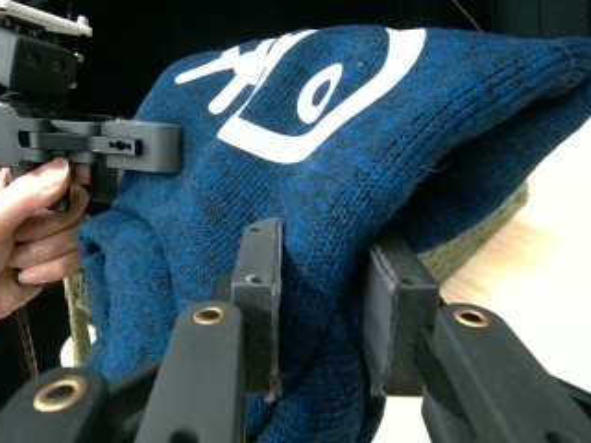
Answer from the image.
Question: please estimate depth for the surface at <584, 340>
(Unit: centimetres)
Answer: approximately 27.7 centimetres

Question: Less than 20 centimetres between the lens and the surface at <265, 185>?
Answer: yes

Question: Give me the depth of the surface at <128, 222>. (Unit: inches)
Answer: approximately 7.6 inches

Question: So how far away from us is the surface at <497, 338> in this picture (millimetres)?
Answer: approximately 62 millimetres

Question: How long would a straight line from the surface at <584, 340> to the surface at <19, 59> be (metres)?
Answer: approximately 0.392 metres

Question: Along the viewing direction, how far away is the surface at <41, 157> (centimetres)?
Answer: approximately 18.8 centimetres

